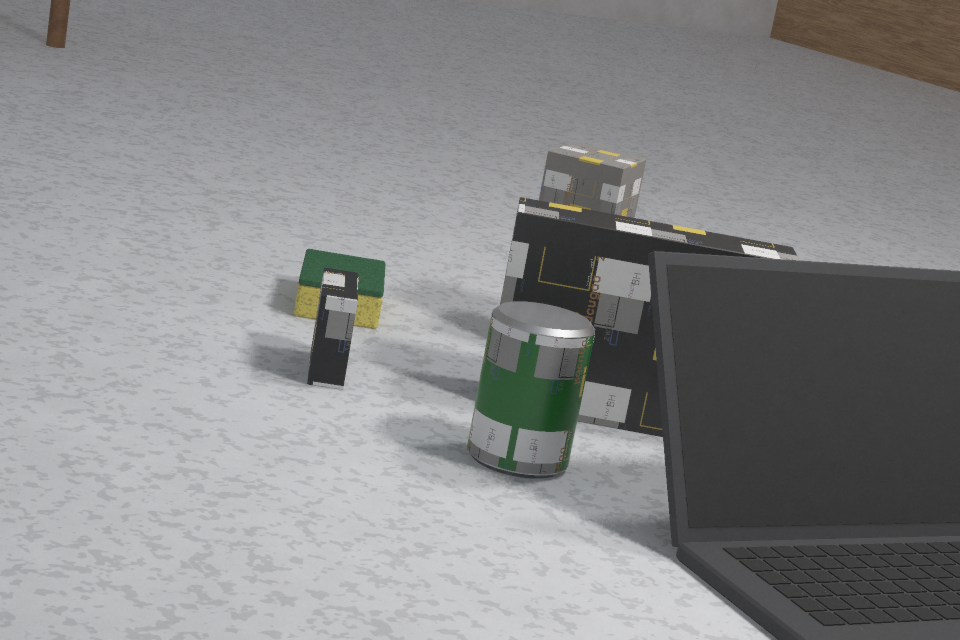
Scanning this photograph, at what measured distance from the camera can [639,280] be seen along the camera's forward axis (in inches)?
55.21

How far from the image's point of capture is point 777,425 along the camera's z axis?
48.81 inches

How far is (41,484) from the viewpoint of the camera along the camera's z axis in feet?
3.678

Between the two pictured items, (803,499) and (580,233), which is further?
(580,233)

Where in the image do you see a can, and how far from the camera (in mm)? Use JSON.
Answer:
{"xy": [530, 389], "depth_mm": 1266}

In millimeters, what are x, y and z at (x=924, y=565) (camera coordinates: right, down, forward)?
(296, 164, 1223)

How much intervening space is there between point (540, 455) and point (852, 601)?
0.250 meters

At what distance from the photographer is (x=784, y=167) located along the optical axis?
9.502ft

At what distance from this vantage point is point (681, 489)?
1194 millimetres

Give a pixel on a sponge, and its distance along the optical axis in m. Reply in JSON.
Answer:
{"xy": [366, 285], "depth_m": 1.584}

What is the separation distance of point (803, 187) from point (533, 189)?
1.891 feet

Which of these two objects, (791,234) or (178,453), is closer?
(178,453)

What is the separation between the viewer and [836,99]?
397.2 cm

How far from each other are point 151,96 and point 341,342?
120.1cm

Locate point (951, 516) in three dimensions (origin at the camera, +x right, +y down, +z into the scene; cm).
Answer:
(33.3, 13.9, 129.5)

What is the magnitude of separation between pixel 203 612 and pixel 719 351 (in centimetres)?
41.5

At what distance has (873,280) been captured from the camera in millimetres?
1306

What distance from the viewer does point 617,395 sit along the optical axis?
1.426m
